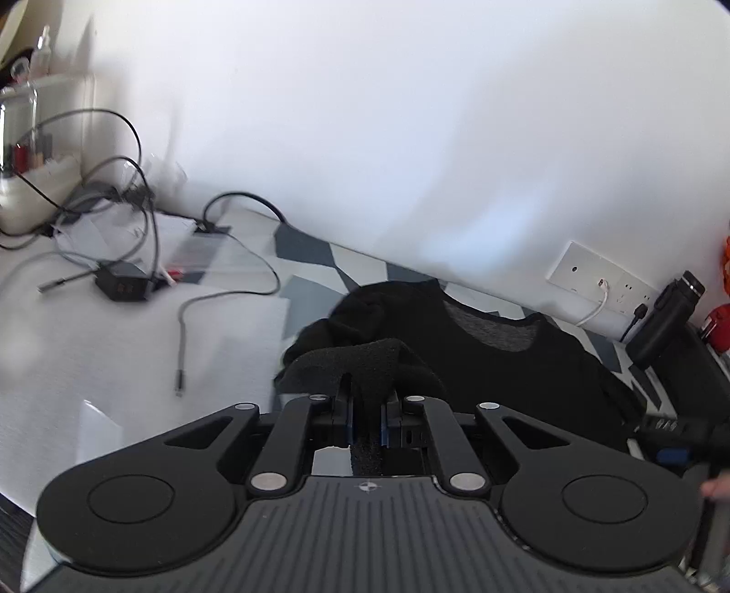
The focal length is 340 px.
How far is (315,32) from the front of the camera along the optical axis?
1.169ft

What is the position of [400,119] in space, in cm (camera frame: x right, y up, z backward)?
(4.9, 25.9, -43.1)

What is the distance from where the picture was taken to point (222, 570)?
0.035 metres

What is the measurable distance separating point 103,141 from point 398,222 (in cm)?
55.4

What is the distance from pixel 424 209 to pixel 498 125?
177 millimetres

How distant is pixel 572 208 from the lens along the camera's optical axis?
0.492m

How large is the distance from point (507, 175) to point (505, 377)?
30.4 centimetres

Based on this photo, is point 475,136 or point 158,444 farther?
point 475,136

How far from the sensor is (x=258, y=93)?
0.407 meters

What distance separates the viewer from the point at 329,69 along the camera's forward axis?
39.0cm

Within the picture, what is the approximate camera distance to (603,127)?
15.83 inches

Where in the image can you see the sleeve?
(370,365)

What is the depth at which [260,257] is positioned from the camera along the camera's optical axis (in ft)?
1.479

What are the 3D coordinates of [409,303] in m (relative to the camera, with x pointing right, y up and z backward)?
(0.057, -0.001, -0.446)

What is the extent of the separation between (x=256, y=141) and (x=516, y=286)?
0.505 meters

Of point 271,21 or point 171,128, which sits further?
point 171,128

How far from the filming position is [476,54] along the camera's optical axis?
0.365 metres

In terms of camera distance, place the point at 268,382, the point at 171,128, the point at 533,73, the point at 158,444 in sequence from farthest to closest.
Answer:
1. the point at 171,128
2. the point at 533,73
3. the point at 268,382
4. the point at 158,444
